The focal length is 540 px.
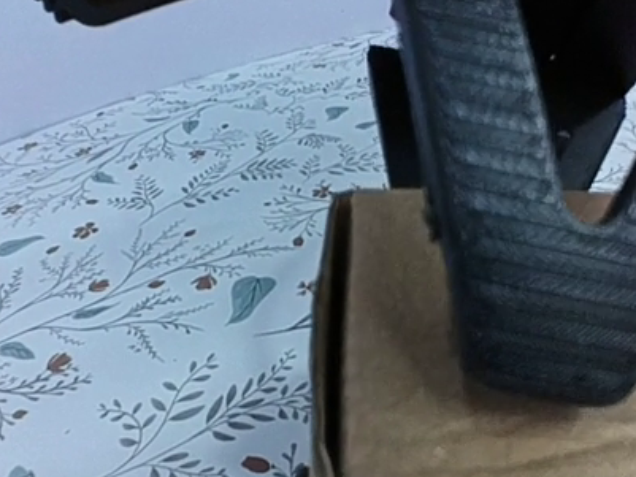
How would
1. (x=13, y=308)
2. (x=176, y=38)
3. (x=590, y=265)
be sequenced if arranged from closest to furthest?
(x=590, y=265) → (x=13, y=308) → (x=176, y=38)

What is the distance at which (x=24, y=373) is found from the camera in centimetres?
20.5

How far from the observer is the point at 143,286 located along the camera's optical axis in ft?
0.830

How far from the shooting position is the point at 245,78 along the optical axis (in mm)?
526

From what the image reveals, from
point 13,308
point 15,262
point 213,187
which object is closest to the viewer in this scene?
point 13,308

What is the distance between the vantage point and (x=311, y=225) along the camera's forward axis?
285 millimetres

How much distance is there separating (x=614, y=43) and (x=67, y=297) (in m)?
0.251

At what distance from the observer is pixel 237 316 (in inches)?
9.05

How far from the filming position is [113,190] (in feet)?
1.118

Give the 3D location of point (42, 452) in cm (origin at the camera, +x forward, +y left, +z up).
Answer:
(17.1, 10.1, -7.9)

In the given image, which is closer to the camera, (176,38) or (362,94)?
(362,94)

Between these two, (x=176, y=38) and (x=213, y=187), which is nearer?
(x=213, y=187)

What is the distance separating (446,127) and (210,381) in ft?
0.581

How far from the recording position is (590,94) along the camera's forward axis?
0.393 ft

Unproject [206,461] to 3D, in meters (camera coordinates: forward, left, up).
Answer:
(0.168, 0.037, -0.075)

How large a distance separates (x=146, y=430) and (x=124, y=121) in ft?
1.120

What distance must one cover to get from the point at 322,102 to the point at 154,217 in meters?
0.201

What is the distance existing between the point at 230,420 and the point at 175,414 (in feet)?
0.070

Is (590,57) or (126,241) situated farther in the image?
(126,241)

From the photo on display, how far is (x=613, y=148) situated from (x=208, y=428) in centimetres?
31.6

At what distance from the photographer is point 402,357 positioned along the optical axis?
5.4 centimetres

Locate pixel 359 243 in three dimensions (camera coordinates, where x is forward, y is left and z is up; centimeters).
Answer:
(7.3, -0.6, -0.1)

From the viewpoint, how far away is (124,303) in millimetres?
242
